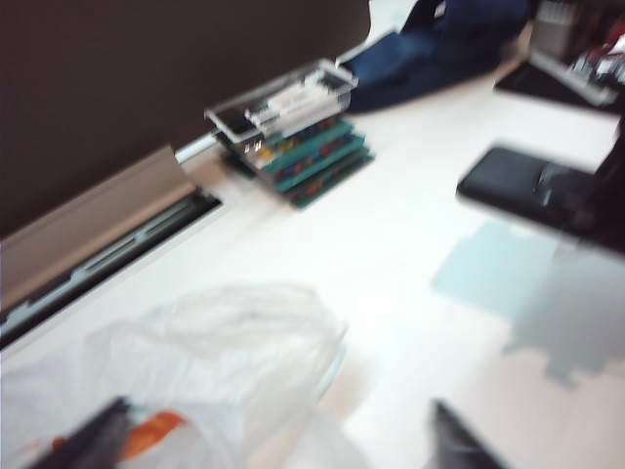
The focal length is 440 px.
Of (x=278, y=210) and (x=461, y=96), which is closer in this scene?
(x=278, y=210)

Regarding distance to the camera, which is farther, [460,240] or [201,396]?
[460,240]

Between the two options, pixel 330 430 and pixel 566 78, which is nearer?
pixel 330 430

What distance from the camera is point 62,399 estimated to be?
0.393m

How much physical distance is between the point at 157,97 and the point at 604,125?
544mm

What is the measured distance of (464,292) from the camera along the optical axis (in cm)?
38.6

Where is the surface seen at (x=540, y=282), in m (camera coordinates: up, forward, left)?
(-0.040, 0.378, -0.186)

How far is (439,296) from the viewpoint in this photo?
0.388 m

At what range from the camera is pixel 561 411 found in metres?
0.300

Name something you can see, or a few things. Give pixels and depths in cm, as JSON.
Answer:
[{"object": "bag", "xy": [226, 362], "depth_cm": 36.1}]

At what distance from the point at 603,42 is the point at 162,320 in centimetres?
70.4

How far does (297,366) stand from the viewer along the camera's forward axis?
353mm

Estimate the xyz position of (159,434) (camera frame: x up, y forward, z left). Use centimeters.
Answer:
(-8.1, 18.1, 6.6)

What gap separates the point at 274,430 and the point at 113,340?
0.624ft

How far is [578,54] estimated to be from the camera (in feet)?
2.092

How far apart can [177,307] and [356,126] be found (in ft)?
1.159

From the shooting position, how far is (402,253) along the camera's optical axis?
0.434 meters

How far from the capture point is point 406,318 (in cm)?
37.9
